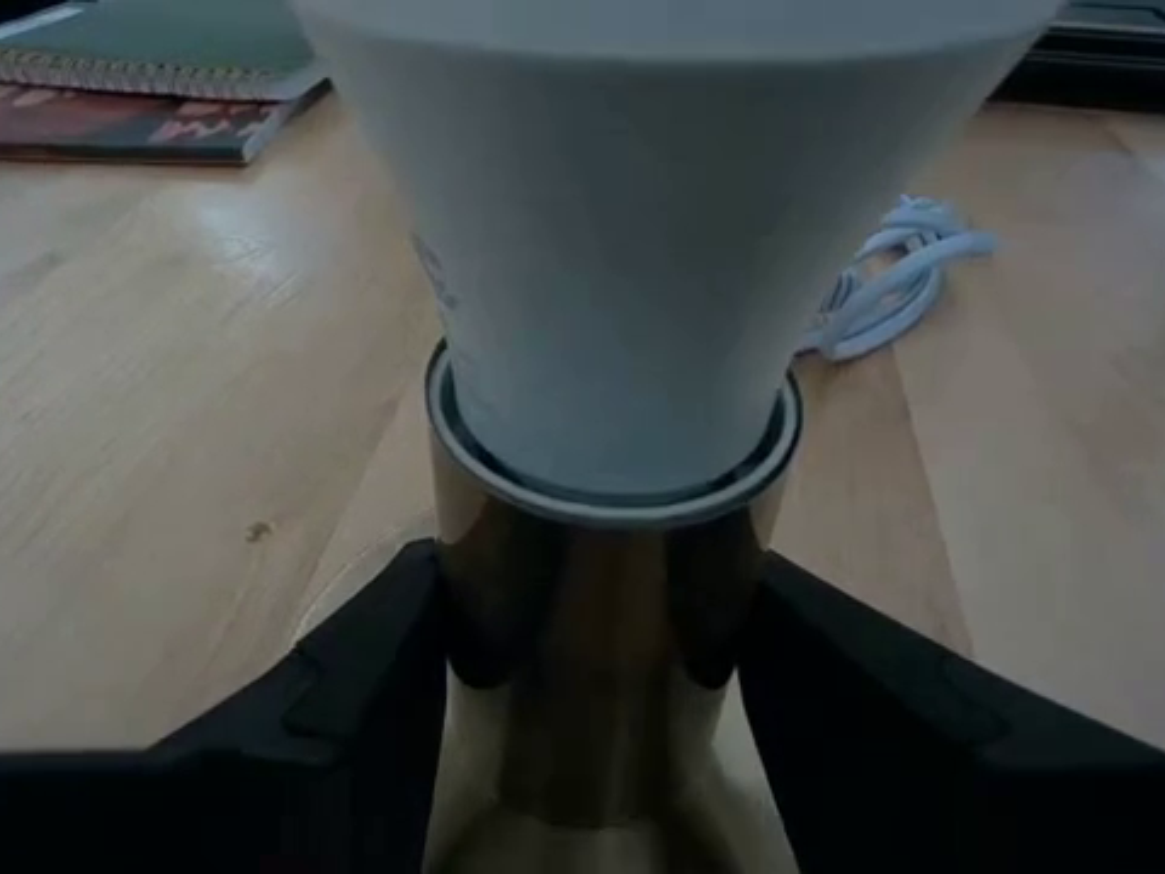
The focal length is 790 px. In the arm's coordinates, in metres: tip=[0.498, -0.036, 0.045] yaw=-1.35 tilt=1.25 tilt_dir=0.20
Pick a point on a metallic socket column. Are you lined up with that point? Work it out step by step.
Metallic socket column: at (600, 586)
Where the gripper would land if lowered straight down: (561, 754)
Offset right in the picture: about -0.003 m
Offset up in the picture: about -0.024 m, ignoring height (the point only appears above the landing spot because of the viewpoint)
Picture right, in the arm's axes = (cos(yaw), sin(yaw)) = (cos(-1.35), sin(-1.35)) = (0.219, -0.976)
Picture up, in the arm's axes = (-sin(yaw), cos(yaw)) = (0.976, 0.219)
Move = offset right * picture right + offset up * picture up = -0.003 * (0.219, -0.976) + (-0.024) * (0.976, 0.219) = (-0.024, -0.002) m
Target = tip + move = (0.498, -0.036) + (-0.024, -0.002) = (0.474, -0.038) m
Length of the move = sqrt((-0.024)^2 + (-0.002)^2) = 0.024 m
Lined up (within 0.02 m)? 0.024 >= 0.02, so no
